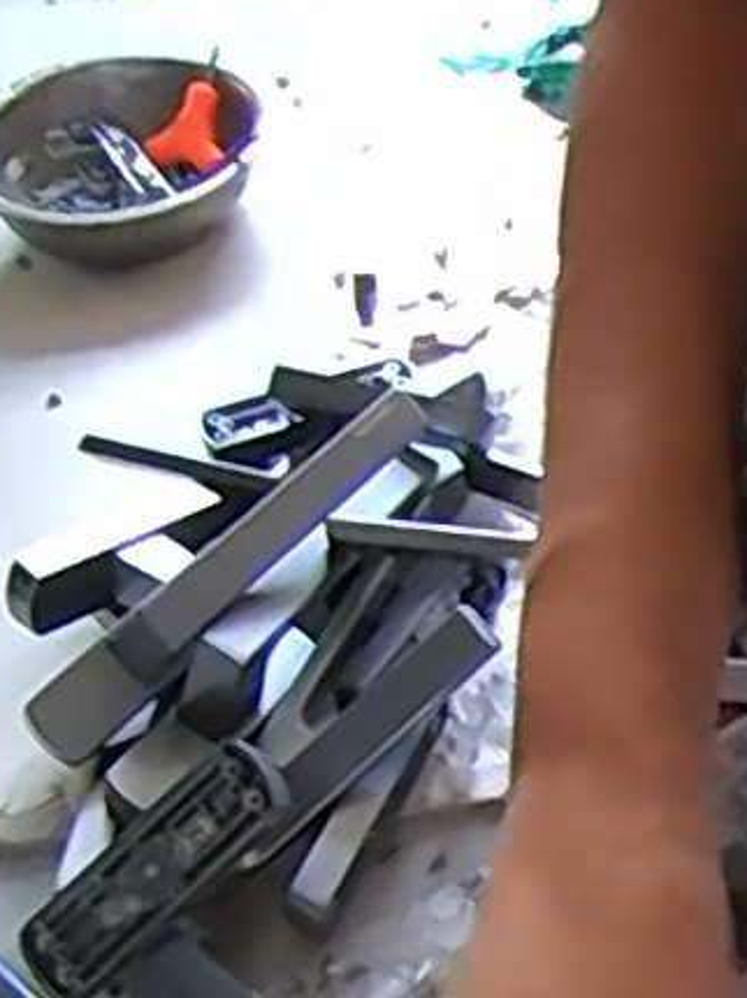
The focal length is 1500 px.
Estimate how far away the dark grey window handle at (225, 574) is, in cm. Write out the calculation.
Opposite edges: (40, 744), (420, 405)
Real size ≈ 19.0 cm
Apparent size = sqrt((420 - 40)^2 + (744 - 405)^2) = 509 px
Distance from the camera = focal length * real size / apparent size = 1500 * 19.0 / 509 = 56.0 cm
